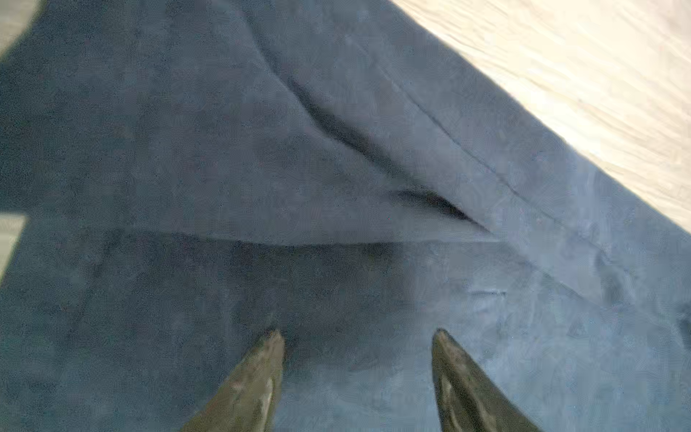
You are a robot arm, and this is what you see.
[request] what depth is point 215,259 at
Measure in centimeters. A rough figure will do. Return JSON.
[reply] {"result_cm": 9}
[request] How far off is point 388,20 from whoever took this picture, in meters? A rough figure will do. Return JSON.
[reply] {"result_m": 0.10}
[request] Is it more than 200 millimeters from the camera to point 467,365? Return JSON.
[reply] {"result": false}
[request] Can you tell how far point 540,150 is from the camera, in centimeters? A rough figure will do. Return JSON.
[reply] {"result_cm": 12}
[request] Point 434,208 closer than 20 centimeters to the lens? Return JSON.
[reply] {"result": true}
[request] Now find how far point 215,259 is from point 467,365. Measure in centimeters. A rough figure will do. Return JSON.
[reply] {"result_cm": 9}
